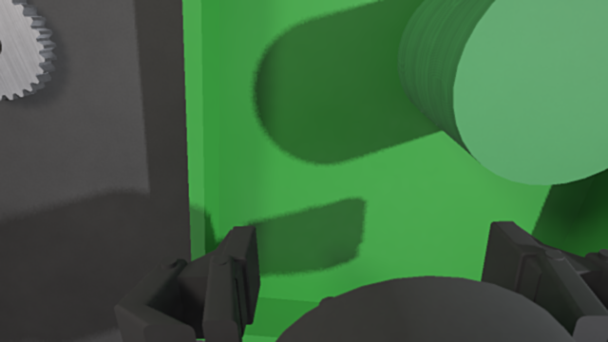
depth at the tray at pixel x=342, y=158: 0.168 m
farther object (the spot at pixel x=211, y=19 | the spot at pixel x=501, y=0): the spot at pixel x=211, y=19
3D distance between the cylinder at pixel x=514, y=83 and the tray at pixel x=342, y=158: 0.087 m
